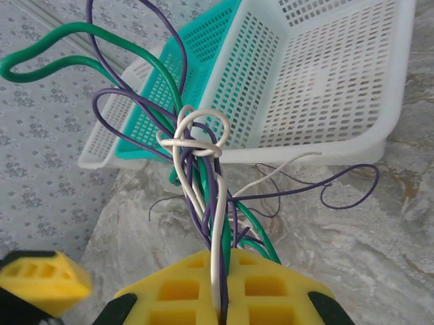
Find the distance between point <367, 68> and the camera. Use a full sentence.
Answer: Looking through the camera, point <367, 68> is about 0.347 m away.
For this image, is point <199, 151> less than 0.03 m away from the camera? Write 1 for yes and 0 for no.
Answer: 0
